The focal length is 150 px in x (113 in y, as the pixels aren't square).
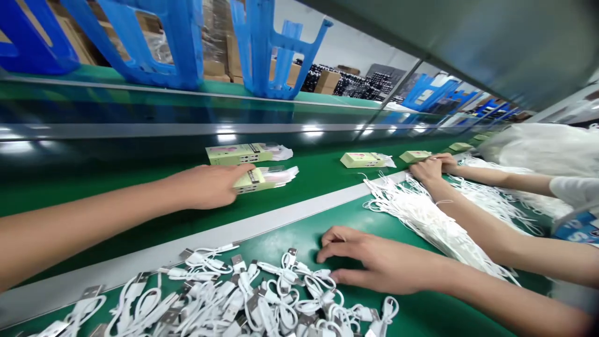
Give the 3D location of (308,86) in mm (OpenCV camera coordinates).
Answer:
(379, -3098, 4165)

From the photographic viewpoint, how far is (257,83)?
2.581 ft

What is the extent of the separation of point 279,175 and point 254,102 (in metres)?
0.83

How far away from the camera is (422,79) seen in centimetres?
177.4

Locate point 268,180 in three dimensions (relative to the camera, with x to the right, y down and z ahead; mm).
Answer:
(-53, 31, 300)

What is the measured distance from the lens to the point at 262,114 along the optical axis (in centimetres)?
103.5

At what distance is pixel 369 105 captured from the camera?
145.6 centimetres

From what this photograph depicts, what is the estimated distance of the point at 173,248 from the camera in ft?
0.67

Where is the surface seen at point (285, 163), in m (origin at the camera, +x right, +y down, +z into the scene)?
(-0.027, -0.019, 0.428)

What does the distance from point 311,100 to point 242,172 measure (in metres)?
1.16

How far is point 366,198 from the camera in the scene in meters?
0.36

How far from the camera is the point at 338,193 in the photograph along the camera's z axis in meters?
0.36

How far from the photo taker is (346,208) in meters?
0.33

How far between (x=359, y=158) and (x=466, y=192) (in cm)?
40.8

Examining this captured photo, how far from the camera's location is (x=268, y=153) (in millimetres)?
382
